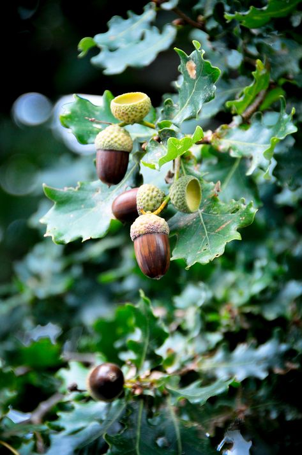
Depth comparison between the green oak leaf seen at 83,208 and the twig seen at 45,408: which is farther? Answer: the twig
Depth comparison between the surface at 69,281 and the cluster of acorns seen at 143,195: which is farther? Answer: the surface at 69,281
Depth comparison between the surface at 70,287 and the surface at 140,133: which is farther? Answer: the surface at 70,287
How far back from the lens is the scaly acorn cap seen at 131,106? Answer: 33.7 cm
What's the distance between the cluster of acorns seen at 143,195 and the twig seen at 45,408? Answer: 20.0 cm
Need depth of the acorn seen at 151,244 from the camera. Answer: 31.8 cm
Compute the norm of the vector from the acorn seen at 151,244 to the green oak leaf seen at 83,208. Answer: 5.6 cm
